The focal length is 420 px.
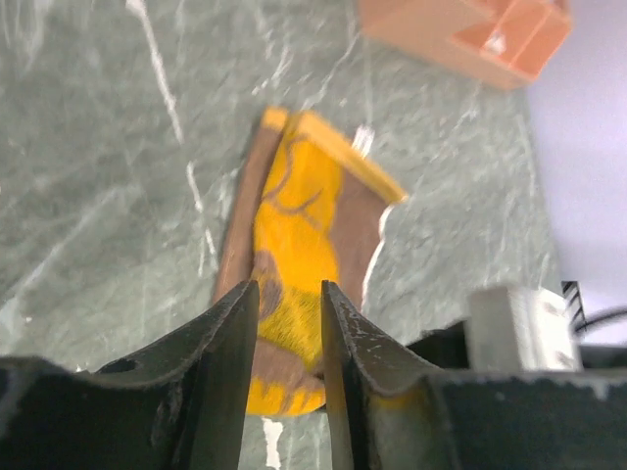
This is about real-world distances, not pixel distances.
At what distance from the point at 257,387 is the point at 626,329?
2.367ft

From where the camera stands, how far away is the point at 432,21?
0.379 meters

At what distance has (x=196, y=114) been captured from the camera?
26.8cm

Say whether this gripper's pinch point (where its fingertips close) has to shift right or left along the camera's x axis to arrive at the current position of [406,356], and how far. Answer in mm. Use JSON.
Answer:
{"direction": "right", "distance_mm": 27}

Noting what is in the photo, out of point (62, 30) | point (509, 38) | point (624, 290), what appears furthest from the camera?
point (624, 290)

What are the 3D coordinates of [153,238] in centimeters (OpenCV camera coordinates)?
(-9.2, 0.2, 24.2)

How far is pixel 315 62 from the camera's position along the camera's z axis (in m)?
0.348

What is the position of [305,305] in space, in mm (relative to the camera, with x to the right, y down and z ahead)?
(-6, 47, 278)

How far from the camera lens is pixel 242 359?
0.109 metres

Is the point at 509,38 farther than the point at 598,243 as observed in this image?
No

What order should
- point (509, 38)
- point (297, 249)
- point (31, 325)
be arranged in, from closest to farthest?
point (31, 325) → point (297, 249) → point (509, 38)

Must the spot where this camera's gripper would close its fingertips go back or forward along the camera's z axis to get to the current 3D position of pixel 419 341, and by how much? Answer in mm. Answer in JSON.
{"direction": "forward", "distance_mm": 93}

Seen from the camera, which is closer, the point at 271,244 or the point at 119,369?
the point at 119,369

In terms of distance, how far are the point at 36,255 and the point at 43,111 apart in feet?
0.238

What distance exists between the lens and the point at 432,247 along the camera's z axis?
1.445ft

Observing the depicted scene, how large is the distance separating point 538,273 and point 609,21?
0.371 meters

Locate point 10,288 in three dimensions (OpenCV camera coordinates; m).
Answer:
(-0.142, 0.025, 0.193)

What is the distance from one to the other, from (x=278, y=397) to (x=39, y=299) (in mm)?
141

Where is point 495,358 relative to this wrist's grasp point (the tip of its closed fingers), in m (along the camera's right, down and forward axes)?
(0.081, 0.031, 0.018)

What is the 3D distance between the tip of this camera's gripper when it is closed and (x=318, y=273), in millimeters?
146

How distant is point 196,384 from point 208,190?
21.6cm

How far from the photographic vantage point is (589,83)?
63.8 cm

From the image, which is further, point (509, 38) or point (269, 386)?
point (509, 38)

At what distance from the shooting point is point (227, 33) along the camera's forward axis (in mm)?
290

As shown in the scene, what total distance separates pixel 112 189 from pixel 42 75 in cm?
6.5

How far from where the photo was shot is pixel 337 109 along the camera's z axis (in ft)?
1.181

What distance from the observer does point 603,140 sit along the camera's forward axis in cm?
64.7
